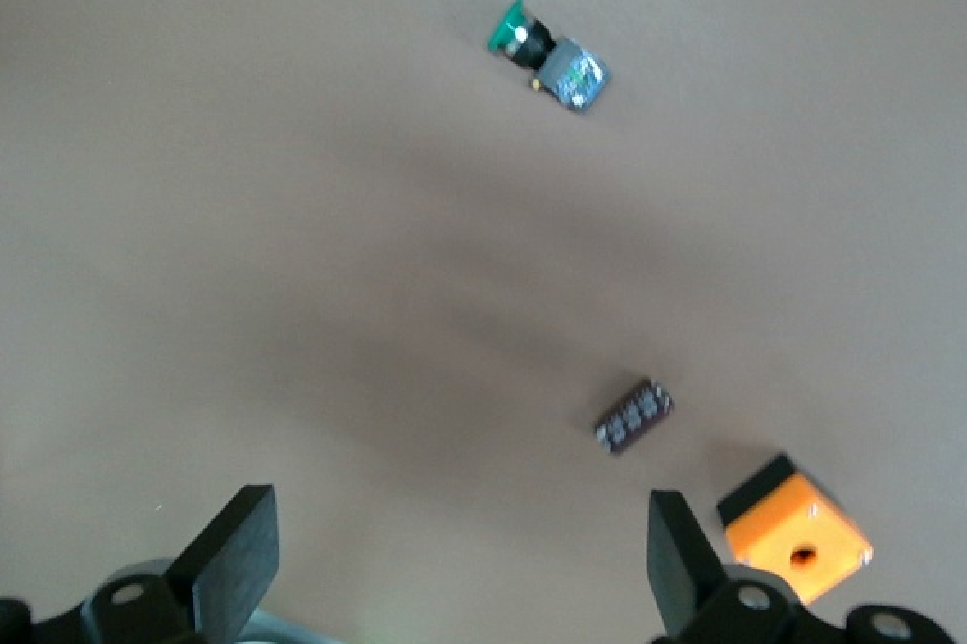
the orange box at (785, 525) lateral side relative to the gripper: right
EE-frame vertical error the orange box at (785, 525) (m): down: 0.161
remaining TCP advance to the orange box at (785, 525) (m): 0.286
